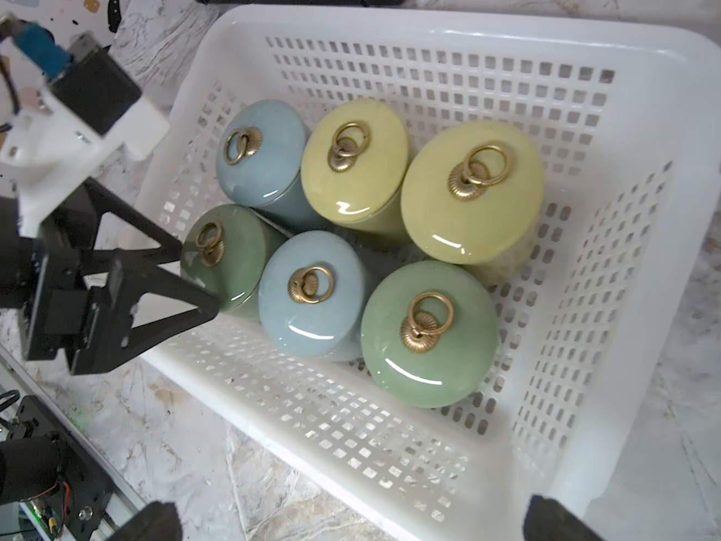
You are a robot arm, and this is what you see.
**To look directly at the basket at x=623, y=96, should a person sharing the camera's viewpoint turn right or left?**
right

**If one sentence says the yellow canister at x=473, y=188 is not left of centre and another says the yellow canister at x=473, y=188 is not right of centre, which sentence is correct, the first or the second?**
the first

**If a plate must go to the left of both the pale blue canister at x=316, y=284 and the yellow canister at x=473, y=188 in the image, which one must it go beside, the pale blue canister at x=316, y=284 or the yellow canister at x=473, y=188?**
the pale blue canister

